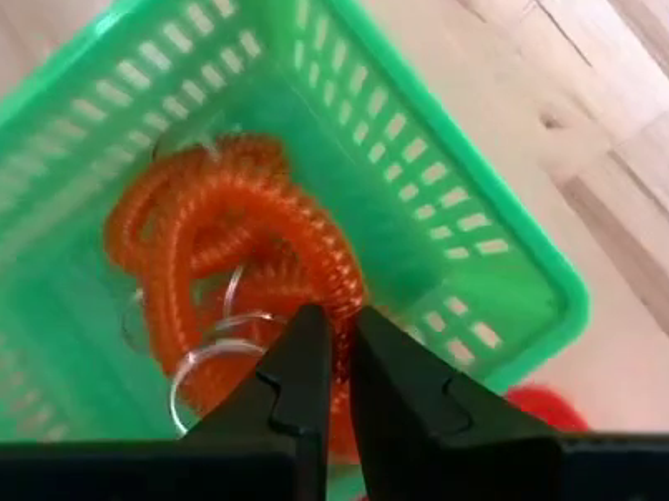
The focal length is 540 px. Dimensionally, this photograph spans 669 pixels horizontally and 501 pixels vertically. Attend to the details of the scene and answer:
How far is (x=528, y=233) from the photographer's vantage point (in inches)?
4.23

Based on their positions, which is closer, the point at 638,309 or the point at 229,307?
the point at 229,307

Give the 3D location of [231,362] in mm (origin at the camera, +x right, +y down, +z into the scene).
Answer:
(-24, 26, 123)

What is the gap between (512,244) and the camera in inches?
4.46

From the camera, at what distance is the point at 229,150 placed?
6.01 inches

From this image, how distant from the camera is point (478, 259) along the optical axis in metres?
0.136

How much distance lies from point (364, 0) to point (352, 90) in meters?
0.050

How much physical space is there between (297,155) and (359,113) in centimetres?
3.1

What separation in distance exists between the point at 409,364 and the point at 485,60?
0.115 metres

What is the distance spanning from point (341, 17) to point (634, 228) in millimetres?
108

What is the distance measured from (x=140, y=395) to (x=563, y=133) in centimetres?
15.1

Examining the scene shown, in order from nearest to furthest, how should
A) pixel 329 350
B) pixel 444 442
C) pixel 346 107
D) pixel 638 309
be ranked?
pixel 444 442 < pixel 329 350 < pixel 346 107 < pixel 638 309

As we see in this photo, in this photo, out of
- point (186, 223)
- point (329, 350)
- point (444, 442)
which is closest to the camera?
point (444, 442)

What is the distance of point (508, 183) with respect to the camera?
16.3 centimetres

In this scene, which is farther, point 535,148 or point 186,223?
point 535,148

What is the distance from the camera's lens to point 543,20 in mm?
161

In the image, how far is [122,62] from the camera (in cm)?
12.0

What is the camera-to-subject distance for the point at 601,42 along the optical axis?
16.1 centimetres

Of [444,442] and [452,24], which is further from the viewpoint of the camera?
[452,24]

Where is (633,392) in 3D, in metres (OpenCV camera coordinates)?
(0.085, 0.041, 0.163)

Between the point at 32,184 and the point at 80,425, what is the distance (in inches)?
3.12

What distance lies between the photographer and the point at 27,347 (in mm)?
165

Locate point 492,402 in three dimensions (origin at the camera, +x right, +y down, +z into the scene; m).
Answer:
(0.019, 0.019, 0.070)
